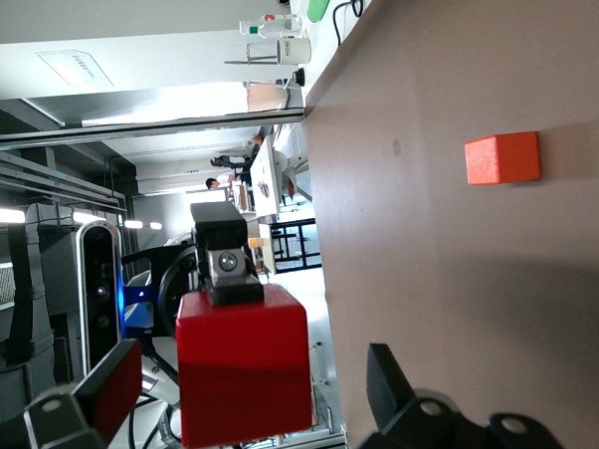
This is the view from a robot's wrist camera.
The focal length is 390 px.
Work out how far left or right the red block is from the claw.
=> left 4 millimetres
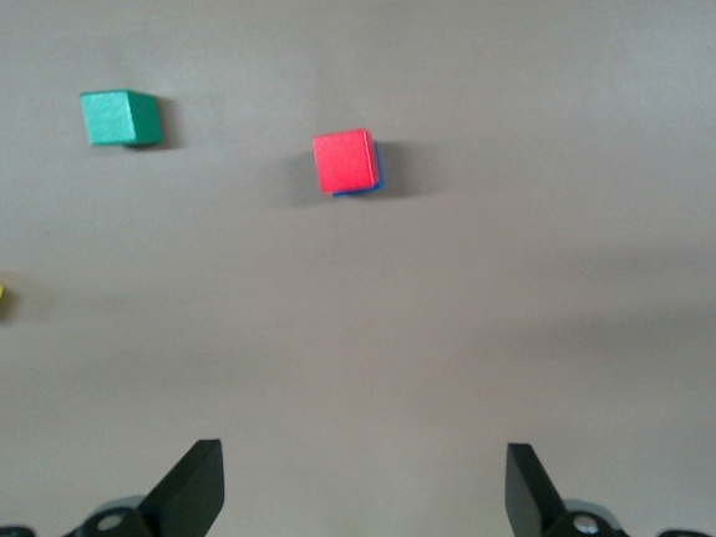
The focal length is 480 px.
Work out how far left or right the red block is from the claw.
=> left 39 millimetres
